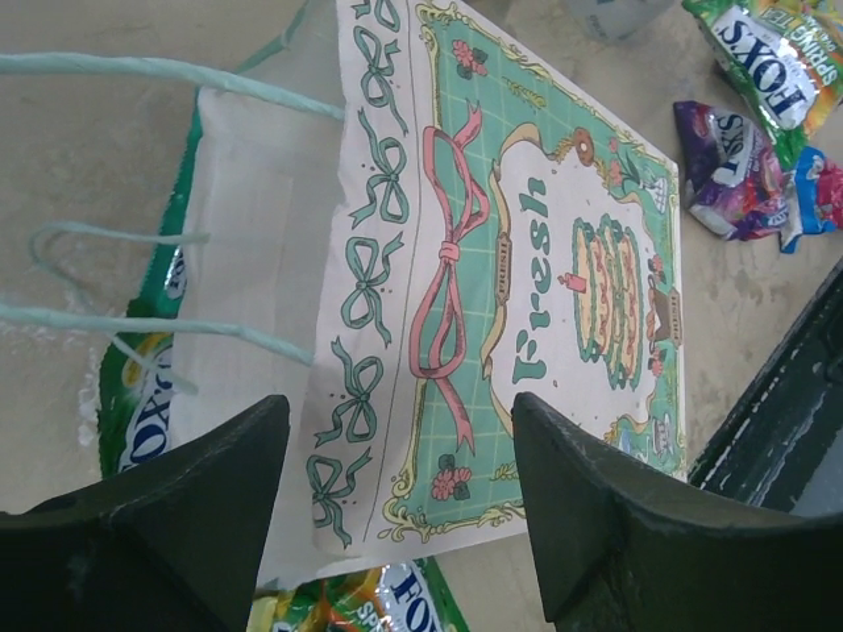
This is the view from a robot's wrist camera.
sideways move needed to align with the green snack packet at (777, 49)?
right 0.247 m
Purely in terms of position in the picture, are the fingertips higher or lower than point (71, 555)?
higher
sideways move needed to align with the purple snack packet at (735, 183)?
right 0.279 m
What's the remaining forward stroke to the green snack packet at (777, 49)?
around 0.284 m
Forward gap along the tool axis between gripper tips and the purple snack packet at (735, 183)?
around 0.304 m
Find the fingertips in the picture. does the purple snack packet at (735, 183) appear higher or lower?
higher
